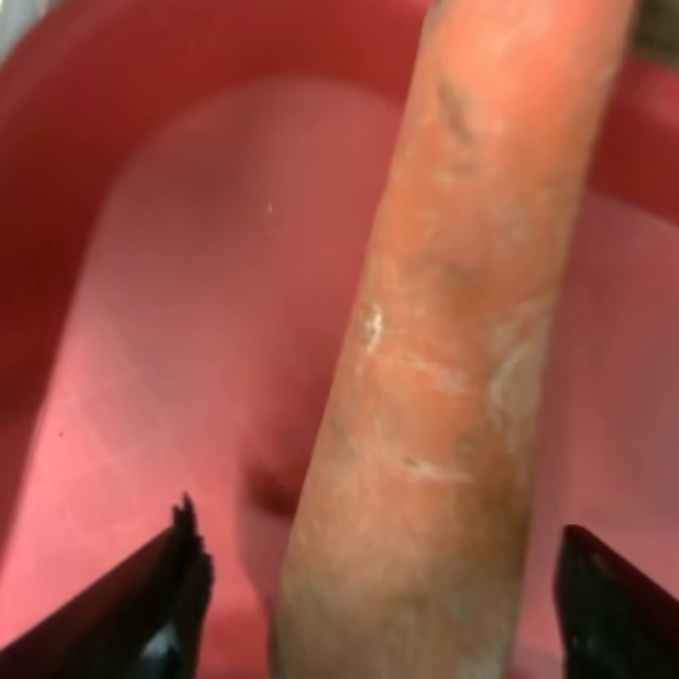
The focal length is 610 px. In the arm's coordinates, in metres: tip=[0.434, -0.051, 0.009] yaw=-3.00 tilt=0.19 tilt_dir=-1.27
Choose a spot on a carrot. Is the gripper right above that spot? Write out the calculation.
Carrot: at (408, 544)
Spot straight below the gripper: (376, 557)
Offset right in the image ≈ 0.005 m
Offset up in the image ≈ 0.013 m
Image right, in the arm's axes = (cos(yaw), sin(yaw)) = (cos(-3.00), sin(-3.00)) = (-0.990, -0.141)
Image up, in the arm's axes = (-sin(yaw), cos(yaw)) = (0.141, -0.990)
Move = offset right × image right + offset up × image up = 0.005 × (-0.990, -0.141) + 0.013 × (0.141, -0.990) = (-0.003, -0.014) m
Goal = tip + move = (0.434, -0.051) + (-0.003, -0.014) = (0.431, -0.065) m
Distance to move = √((-0.003)² + (-0.014)²) = 0.014 m
Lined up (within 0.02 m)? 0.014 < 0.02, so yes
